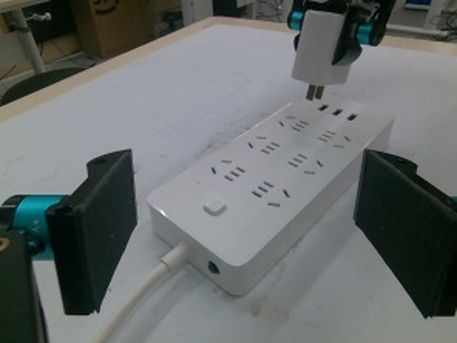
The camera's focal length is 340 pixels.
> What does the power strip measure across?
0.09 m.
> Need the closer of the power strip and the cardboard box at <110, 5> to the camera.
The power strip.
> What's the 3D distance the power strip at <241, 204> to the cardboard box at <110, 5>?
2.57 m.
